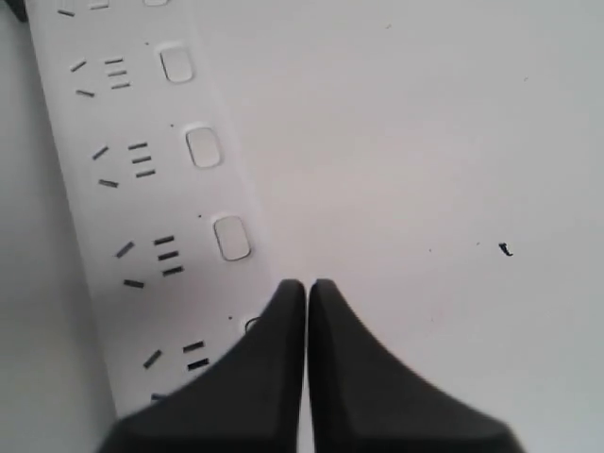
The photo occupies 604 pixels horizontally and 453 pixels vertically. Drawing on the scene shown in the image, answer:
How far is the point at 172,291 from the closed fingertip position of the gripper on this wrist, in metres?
0.079

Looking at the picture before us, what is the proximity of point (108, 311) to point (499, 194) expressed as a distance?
0.656ft

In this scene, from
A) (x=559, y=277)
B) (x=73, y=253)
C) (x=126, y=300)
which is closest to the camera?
(x=126, y=300)

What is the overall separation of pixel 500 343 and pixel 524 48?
178 mm

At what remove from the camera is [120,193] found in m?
0.188

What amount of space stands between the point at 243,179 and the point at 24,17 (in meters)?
0.130

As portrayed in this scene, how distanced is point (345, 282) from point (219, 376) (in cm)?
15.6

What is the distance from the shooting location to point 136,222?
18.6 centimetres

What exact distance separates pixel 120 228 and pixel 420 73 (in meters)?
0.183

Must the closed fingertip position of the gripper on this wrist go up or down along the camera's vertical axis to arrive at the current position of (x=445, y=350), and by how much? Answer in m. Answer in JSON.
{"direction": "down", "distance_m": 0.035}

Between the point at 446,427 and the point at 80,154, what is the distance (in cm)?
17.9

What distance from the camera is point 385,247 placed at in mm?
232

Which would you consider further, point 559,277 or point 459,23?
point 459,23

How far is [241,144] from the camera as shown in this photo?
0.234 m

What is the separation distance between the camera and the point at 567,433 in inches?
8.59

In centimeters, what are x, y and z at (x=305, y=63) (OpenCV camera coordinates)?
(0.2, -7.8, 25.7)

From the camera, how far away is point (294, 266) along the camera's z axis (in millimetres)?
221

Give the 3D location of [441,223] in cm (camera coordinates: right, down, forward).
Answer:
(7.2, 0.9, 24.1)

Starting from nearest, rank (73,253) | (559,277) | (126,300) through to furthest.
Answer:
1. (126,300)
2. (73,253)
3. (559,277)

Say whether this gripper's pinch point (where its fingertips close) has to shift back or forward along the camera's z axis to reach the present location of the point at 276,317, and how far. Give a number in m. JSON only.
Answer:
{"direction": "back", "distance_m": 0.026}

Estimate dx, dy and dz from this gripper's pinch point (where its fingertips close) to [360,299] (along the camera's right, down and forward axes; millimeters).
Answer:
(26, 11, 101)

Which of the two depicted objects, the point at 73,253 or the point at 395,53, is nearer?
the point at 73,253

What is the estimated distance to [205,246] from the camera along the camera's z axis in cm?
18.8

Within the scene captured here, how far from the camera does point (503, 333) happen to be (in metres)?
0.228

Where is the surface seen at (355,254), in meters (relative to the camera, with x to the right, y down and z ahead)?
(0.027, 0.024, 0.228)

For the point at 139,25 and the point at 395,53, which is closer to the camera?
the point at 139,25

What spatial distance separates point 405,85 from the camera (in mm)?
263
